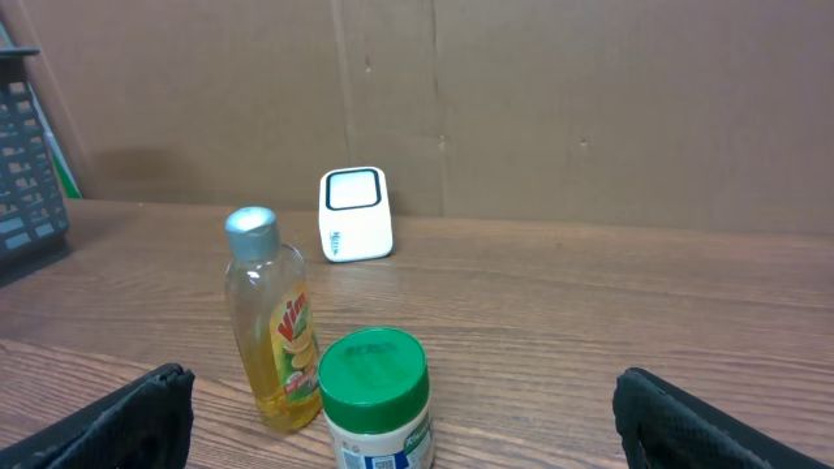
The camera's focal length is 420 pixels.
Suppose the fingertips of the gripper sit at the origin. Along the camera axes, x right, y down, z forward, where is the bottle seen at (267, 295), in mm?
(-93, 5, 176)
